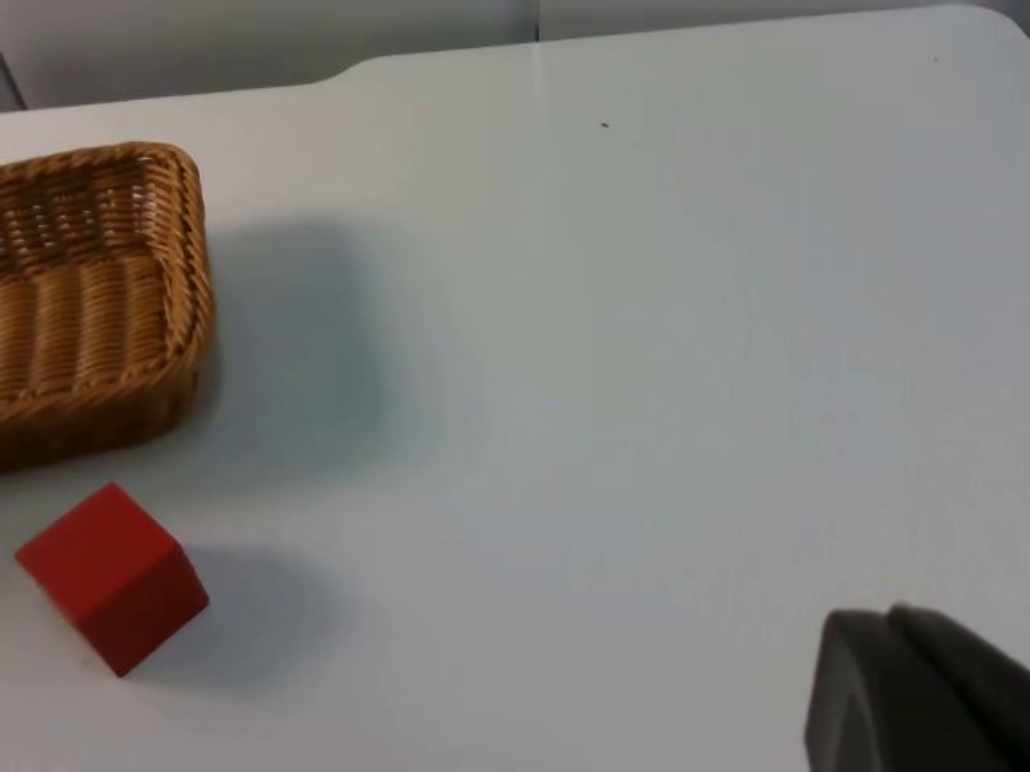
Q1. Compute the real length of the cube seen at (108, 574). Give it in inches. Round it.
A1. 3 inches

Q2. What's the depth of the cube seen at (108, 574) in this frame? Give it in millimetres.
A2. 393 millimetres

